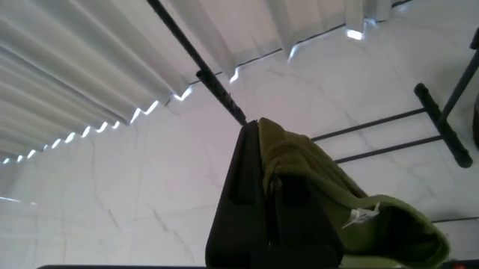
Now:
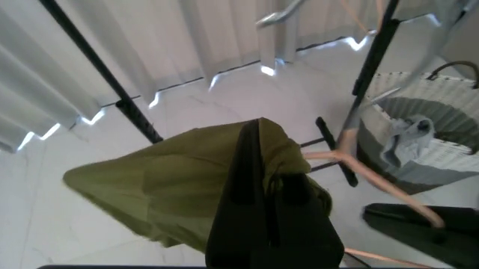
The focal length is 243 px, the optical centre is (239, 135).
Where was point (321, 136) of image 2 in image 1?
[421, 106]
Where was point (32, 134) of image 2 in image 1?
[139, 110]
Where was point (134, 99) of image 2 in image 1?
[217, 75]
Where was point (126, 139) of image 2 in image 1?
[210, 113]
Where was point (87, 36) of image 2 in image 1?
[176, 20]
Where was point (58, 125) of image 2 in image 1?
[157, 101]
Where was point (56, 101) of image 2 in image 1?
[154, 81]
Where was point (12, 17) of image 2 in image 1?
[121, 12]
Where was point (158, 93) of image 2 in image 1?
[237, 68]
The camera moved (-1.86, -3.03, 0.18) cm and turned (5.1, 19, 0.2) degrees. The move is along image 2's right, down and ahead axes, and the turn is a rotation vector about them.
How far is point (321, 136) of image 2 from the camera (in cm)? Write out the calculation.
In image 1: (421, 106)
Lens distortion: small
With the camera's turn undone = (421, 106) rotated by (-5.1, -19, -0.2) degrees = (316, 130)
Disparity in y = 130 - 136 = -6 px, too small to triangulate
Depth ≈ 130.4 cm
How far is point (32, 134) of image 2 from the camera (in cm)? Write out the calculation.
In image 1: (139, 110)
Lens distortion: small
With the camera's turn undone = (139, 110) rotated by (-5.1, -19, -0.2) degrees = (26, 129)
Disparity in x = 26 - 32 = -6 px, too small to triangulate
Depth ≈ 154.4 cm
